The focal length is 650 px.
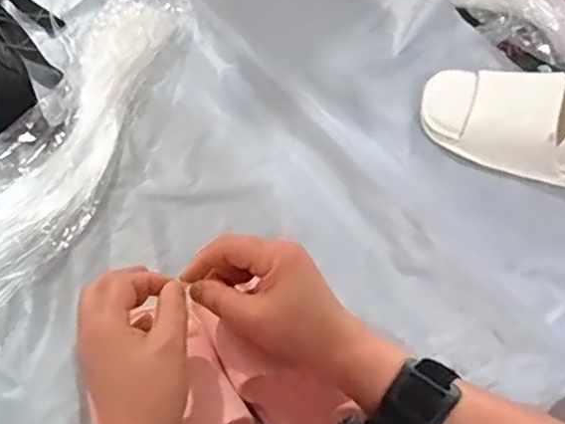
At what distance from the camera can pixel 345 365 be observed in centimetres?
43.6

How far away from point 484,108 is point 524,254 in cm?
14.9

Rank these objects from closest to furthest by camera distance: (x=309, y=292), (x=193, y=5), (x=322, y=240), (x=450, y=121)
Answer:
(x=309, y=292) → (x=322, y=240) → (x=450, y=121) → (x=193, y=5)

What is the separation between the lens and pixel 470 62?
711 millimetres

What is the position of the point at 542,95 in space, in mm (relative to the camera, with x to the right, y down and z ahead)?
(238, -110, 637)

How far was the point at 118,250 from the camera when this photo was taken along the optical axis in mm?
555

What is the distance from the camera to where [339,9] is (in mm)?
760

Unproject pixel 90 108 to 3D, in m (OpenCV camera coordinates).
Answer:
(-0.186, -0.099, 0.611)

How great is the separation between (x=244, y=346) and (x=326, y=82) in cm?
32.8

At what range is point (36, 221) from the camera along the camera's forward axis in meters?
0.55

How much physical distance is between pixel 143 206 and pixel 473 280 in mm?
281

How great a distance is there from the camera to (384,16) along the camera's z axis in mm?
753

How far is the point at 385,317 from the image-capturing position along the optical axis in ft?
1.77

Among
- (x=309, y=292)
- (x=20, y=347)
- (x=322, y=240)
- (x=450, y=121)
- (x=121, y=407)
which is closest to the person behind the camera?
(x=121, y=407)

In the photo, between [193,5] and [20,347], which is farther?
[193,5]

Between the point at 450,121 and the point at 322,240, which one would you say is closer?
the point at 322,240

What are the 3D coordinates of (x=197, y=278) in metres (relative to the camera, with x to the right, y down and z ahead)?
(-0.060, 0.046, 0.461)

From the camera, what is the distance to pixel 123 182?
0.60 metres

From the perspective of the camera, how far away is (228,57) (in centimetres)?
69.7

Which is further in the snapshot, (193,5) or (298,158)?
(193,5)

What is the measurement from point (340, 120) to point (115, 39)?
240 mm

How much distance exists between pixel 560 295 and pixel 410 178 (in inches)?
5.94

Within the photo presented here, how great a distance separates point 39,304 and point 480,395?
1.083 ft
